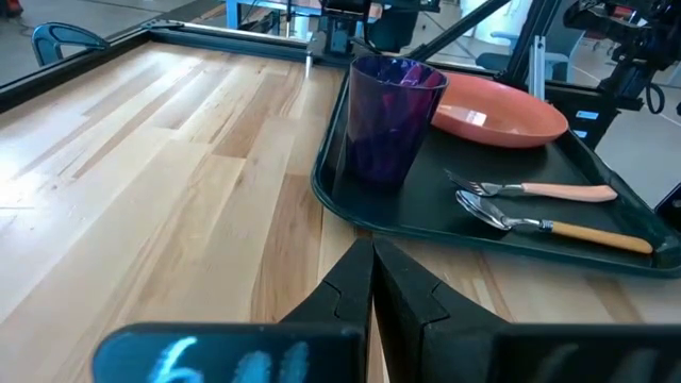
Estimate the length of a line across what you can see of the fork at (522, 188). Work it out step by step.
Physical span ~ 18.8 cm
Edge pixels: (451, 181), (614, 198)
Span in pixels = sqrt((614 - 451)**2 + (198 - 181)**2) = 164 px
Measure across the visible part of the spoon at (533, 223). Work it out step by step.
Physical span ~ 17.8 cm
Edge pixels: (460, 204), (645, 254)
Span in pixels = sqrt((645 - 460)**2 + (254 - 204)**2) = 192 px
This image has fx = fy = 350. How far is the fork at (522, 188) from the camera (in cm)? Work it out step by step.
Depth = focal length * physical span / span in pixels = 350 * 18.8 / 164 = 40.1 cm
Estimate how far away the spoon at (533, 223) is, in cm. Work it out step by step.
Depth = focal length * physical span / span in pixels = 350 * 17.8 / 192 = 32.4 cm
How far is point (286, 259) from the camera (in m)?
0.269
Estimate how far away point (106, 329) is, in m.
0.206
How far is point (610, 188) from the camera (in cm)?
39.6
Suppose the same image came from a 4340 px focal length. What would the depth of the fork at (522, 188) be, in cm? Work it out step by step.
Depth = focal length * physical span / span in pixels = 4340 * 18.8 / 164 = 497.5 cm
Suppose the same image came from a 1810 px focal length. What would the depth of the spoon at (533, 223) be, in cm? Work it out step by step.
Depth = focal length * physical span / span in pixels = 1810 * 17.8 / 192 = 167.8 cm
